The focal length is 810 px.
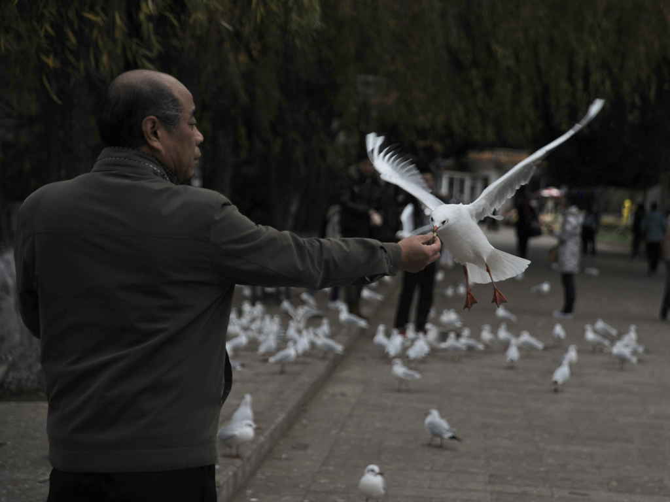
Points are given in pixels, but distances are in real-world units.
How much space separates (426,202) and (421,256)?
1.53 m

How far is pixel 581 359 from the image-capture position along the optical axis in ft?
32.3

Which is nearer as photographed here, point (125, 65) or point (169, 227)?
point (169, 227)

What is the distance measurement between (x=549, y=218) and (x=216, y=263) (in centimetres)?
5450

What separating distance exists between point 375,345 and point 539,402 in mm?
3113

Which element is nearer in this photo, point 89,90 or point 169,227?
point 169,227

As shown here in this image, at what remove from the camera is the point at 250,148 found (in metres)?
15.2

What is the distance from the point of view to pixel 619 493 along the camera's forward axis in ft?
16.1

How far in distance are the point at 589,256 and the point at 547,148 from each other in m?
27.5

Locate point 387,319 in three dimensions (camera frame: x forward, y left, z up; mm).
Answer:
(13016, -845, -1097)

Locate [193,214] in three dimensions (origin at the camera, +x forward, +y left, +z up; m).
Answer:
(2.18, 0.38, 0.10)

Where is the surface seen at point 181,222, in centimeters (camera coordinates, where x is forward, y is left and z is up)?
(217, 41, 8)

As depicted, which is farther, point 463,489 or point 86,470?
point 463,489

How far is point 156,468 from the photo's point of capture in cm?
219

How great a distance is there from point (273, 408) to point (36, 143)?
7.66 metres

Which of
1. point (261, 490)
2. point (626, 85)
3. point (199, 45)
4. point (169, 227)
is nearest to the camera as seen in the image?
point (169, 227)

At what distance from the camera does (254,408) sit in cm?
633

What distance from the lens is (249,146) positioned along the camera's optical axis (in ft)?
44.4

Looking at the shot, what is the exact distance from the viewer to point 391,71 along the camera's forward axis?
11531 mm

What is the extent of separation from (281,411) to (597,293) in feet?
42.0

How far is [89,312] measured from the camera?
2.19 metres

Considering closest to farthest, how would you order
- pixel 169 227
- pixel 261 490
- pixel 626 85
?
pixel 169 227, pixel 261 490, pixel 626 85

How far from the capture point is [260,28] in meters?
6.27
